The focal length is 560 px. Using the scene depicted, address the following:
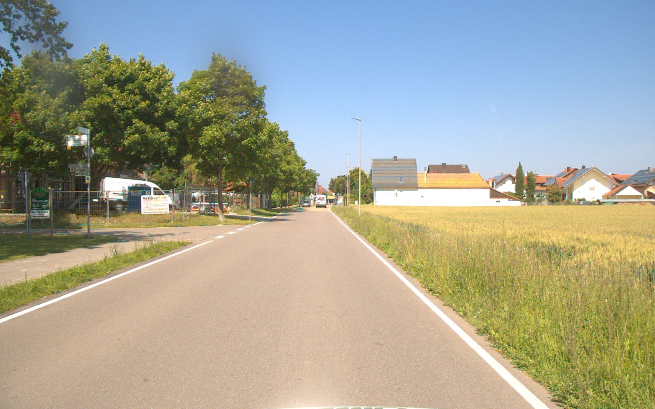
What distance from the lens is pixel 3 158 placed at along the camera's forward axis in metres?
32.4

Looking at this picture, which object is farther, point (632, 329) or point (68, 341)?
point (68, 341)

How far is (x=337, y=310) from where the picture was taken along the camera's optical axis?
25.6ft

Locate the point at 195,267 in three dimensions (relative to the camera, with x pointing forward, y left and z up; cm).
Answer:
(1232, 292, -133)

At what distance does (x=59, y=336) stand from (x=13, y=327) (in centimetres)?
87

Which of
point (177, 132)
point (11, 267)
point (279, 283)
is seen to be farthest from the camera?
point (177, 132)

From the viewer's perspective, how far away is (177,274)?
11.4 m

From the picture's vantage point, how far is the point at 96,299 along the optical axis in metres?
8.40

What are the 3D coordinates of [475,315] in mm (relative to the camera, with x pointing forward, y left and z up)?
(7318, -1952, -1397)

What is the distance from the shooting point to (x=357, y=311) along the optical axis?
778 centimetres

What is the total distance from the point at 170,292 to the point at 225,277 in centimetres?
184

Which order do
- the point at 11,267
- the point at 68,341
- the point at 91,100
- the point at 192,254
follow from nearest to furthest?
the point at 68,341 < the point at 11,267 < the point at 192,254 < the point at 91,100

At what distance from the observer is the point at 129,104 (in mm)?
32071

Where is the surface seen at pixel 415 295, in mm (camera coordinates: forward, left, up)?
(9058, -1437, -1409)

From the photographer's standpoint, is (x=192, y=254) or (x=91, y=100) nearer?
(x=192, y=254)

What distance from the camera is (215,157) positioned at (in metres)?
35.6

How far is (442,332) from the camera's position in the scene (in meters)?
6.60

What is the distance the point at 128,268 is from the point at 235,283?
3357mm

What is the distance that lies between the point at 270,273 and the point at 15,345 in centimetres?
614

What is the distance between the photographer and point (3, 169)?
3186cm

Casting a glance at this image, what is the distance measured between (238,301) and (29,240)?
637 inches

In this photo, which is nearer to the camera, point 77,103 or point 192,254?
point 192,254

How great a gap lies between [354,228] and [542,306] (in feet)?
77.5
